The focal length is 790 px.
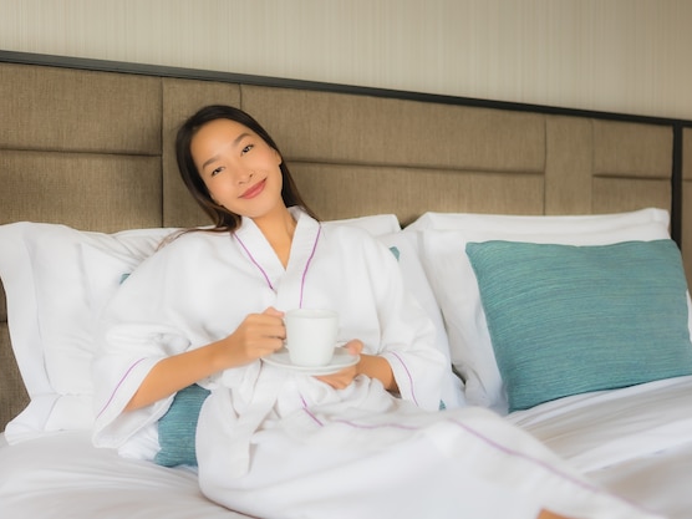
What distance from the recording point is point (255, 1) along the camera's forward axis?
7.17 ft

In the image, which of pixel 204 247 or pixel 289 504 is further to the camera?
pixel 204 247

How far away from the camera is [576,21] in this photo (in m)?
2.86

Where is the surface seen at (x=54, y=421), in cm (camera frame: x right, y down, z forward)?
(-60, 33, 162)

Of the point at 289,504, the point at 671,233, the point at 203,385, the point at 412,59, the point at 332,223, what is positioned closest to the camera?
the point at 289,504

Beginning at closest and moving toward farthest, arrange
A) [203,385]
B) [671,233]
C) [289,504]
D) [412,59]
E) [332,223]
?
1. [289,504]
2. [203,385]
3. [332,223]
4. [412,59]
5. [671,233]

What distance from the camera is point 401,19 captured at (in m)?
2.46

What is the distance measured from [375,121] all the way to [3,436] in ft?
4.17

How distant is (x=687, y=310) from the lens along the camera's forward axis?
2179mm

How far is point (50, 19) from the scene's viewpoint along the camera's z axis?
1905 mm

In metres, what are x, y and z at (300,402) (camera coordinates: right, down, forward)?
(-0.08, 0.26, 1.43)

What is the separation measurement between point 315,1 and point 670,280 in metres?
1.26

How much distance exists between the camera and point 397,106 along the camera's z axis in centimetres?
232

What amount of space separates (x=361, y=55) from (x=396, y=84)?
0.49 ft

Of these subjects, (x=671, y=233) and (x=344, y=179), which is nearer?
(x=344, y=179)

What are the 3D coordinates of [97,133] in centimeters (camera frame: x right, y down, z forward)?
(-58, -30, 185)

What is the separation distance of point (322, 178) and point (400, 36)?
0.59m

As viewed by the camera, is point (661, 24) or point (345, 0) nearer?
point (345, 0)

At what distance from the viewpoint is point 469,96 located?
103 inches

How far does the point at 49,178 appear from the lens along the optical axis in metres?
1.80

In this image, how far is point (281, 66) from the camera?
2.24 metres

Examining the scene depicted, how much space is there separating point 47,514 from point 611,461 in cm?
97

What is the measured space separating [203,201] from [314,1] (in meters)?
0.84
